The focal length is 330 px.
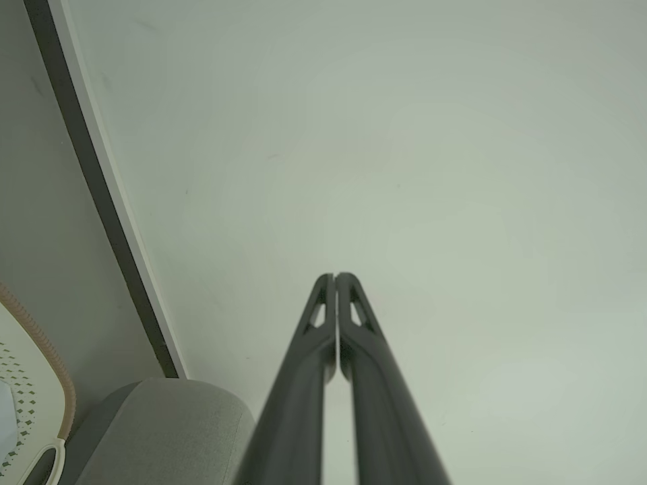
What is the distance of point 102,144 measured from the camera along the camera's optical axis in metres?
0.613

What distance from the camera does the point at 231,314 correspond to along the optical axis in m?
0.822

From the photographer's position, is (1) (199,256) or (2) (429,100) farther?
(1) (199,256)

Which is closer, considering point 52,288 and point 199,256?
point 52,288

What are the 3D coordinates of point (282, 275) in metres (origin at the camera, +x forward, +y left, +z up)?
(0.754, 0.095, -0.076)

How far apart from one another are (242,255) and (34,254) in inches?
14.25

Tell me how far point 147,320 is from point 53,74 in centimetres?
56.6

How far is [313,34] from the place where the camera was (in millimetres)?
521

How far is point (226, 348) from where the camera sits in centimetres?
88.6

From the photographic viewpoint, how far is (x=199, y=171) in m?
0.640

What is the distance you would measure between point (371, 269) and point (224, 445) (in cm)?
44.9

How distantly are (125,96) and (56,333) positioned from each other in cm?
44.4

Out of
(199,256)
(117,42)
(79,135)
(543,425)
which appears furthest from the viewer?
(543,425)

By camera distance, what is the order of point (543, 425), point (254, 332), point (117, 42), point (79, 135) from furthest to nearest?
point (543, 425) > point (254, 332) > point (79, 135) > point (117, 42)

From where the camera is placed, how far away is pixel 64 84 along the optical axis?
1.852 feet

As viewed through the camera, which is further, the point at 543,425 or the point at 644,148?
the point at 543,425

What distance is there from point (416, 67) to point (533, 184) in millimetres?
315

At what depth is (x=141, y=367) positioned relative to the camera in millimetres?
840

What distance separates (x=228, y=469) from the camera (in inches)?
20.50

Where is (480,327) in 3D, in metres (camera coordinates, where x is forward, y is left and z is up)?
(0.801, -0.393, -0.212)

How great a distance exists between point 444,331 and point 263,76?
0.698 m

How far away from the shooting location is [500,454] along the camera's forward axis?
1.084 m

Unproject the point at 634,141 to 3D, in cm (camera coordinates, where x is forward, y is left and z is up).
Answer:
(56.8, -56.0, 18.3)
